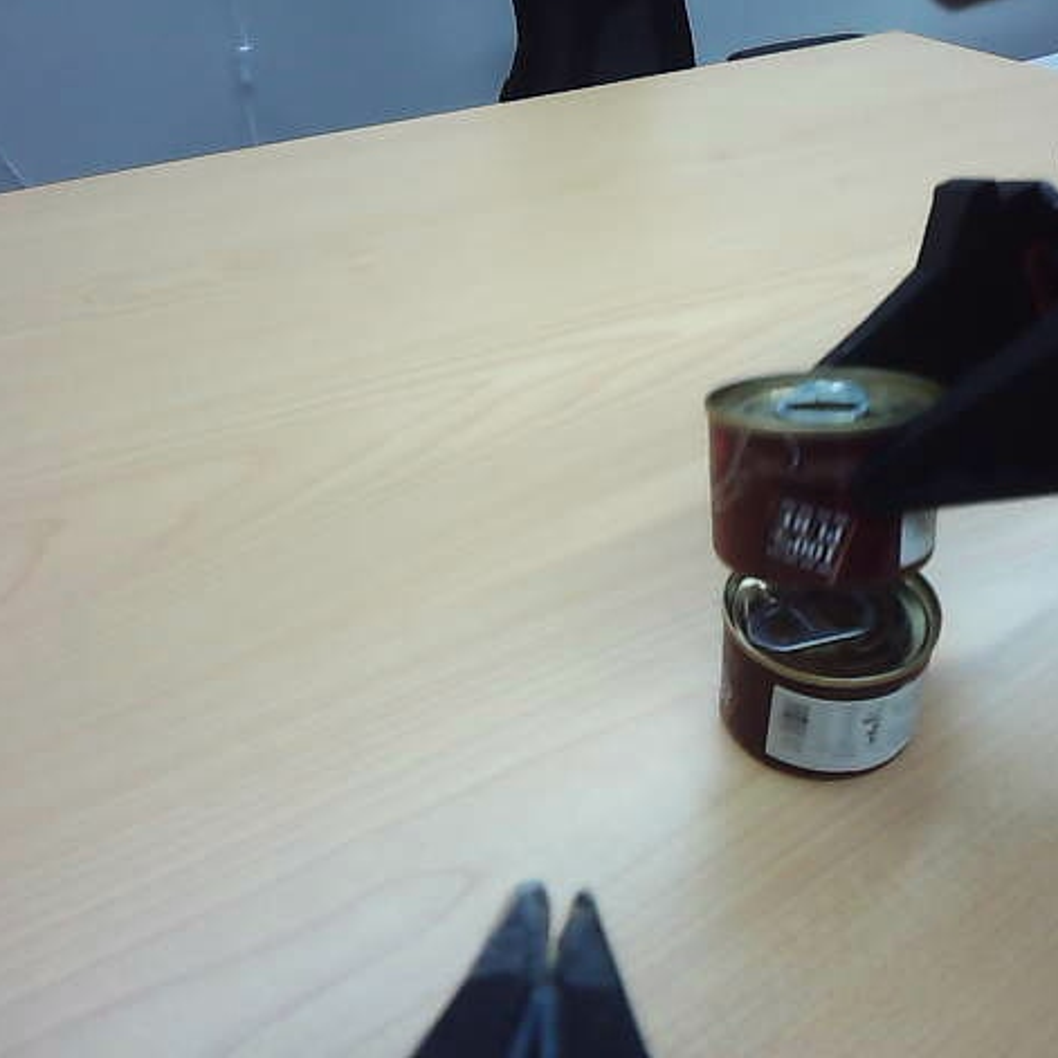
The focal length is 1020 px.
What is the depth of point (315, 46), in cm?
179.8
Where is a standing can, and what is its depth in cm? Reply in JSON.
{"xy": [830, 679], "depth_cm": 24.0}
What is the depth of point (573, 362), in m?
0.445
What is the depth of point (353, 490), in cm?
36.8
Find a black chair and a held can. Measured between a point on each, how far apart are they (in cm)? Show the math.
Black chair: pixel (598, 23), depth: about 160.6 cm
Held can: pixel (809, 486), depth: about 21.9 cm
Offset across the image: about 78.3 cm
Depth offset = 160.6 - 21.9 = 138.7 cm
Straight-line distance = sqrt(offset across the image^2 + depth offset^2) = sqrt(78.3^2 + 138.7^2) = 159.3 cm
